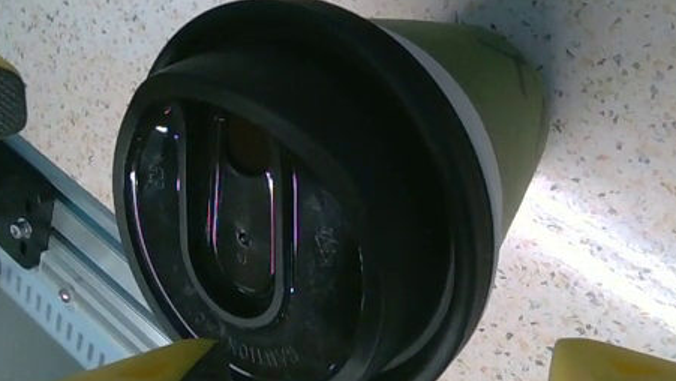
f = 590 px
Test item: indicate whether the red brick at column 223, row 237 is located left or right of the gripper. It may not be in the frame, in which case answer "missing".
missing
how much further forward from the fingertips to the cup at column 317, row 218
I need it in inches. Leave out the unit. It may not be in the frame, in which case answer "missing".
0.7
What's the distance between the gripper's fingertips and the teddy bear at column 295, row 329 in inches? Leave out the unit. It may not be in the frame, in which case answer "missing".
missing
